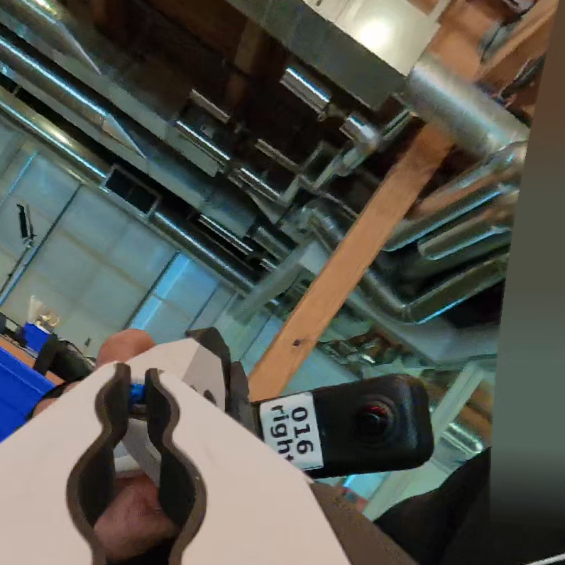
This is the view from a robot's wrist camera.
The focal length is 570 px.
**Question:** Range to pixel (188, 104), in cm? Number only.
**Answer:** 504.3

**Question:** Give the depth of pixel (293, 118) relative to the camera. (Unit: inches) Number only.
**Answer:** 184.9

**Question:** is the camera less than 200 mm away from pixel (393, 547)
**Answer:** Yes

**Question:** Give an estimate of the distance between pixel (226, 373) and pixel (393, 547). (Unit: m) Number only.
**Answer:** 0.183

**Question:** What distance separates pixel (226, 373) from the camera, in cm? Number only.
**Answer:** 26.0

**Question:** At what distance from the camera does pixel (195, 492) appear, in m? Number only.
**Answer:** 0.089

